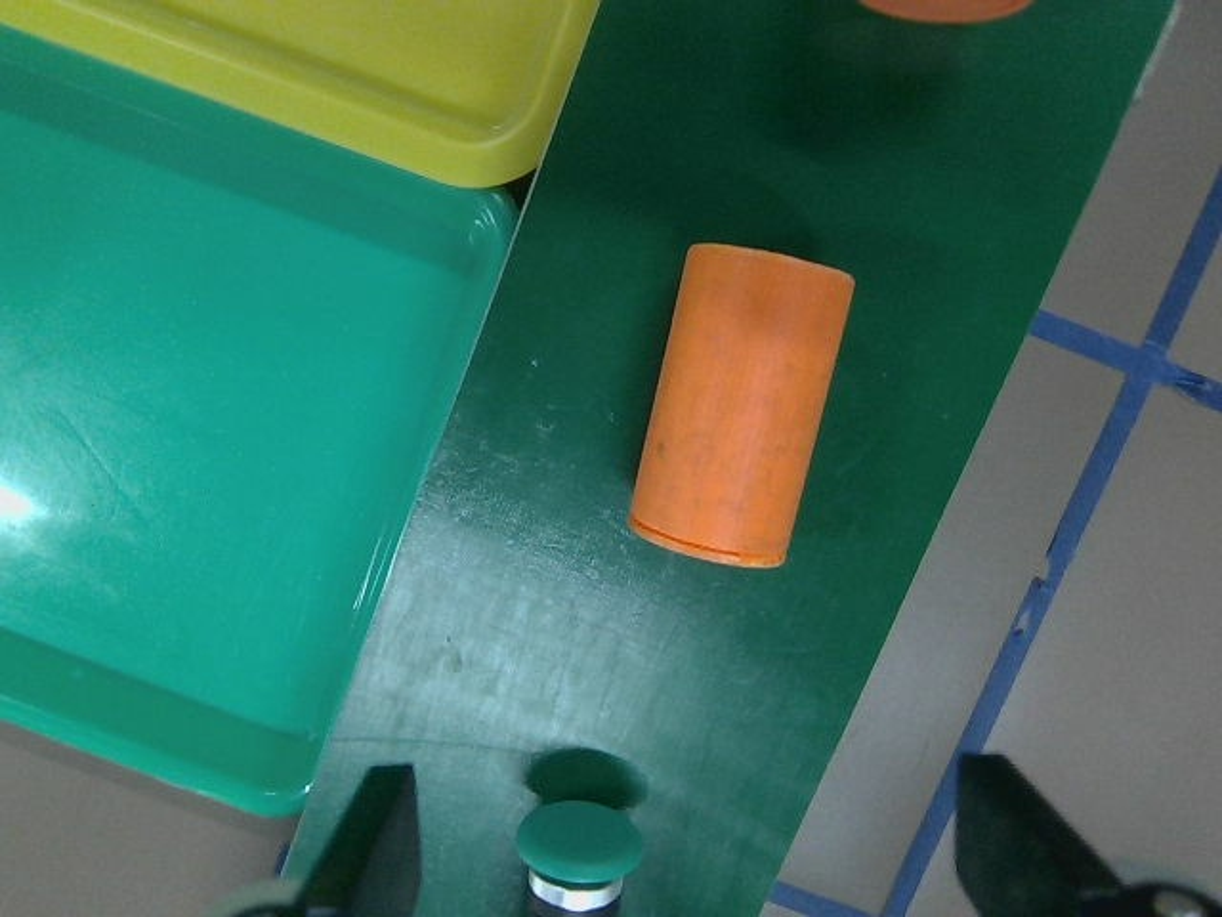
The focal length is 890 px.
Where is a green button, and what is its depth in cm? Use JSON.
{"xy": [575, 841], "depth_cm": 27.0}
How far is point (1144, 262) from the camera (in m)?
0.32
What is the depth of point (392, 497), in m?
0.34
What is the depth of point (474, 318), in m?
0.32
